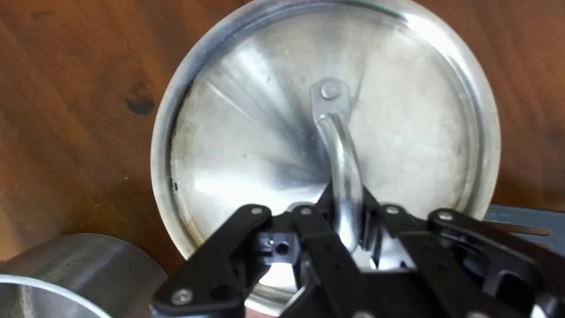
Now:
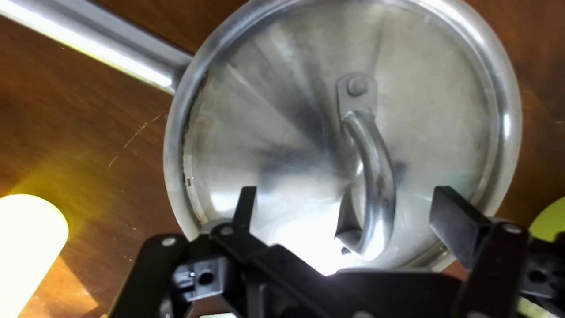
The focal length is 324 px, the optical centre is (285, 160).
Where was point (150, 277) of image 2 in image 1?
on the gripper
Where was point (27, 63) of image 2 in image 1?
out of view
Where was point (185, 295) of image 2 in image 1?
on the gripper
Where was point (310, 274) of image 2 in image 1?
on the gripper
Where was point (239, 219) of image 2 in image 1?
on the gripper
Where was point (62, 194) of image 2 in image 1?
out of view
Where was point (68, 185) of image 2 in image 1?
out of view
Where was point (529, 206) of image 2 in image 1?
out of view
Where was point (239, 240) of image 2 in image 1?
on the gripper
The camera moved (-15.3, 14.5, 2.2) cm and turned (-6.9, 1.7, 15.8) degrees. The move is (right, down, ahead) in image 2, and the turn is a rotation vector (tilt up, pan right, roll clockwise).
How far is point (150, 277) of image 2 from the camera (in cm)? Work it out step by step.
Same point in image 1: it moves with the camera, so can't triangulate
Depth by eye ~ 9.0 cm
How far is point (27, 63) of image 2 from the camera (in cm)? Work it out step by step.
Same point in image 1: out of view, so can't triangulate
Depth by eye ~ 22.2 cm
